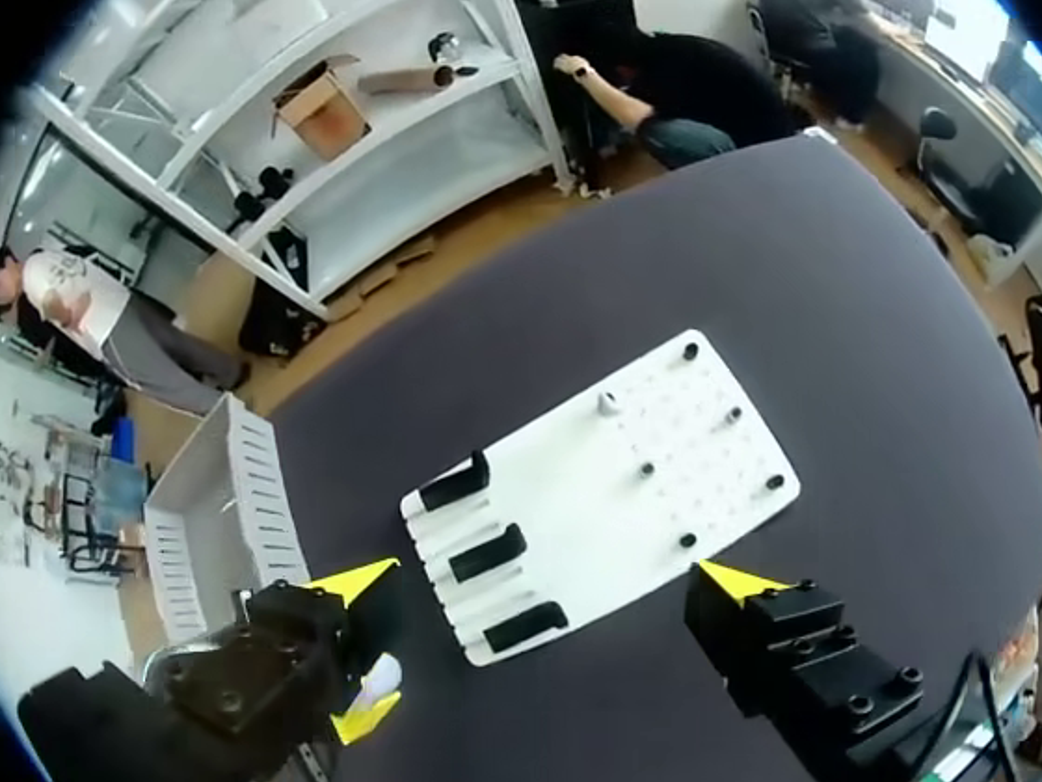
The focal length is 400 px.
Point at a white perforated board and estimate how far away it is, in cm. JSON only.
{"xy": [603, 525], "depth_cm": 28.9}
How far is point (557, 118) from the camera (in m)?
1.165
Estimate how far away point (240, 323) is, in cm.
159.0
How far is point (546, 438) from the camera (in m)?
0.314
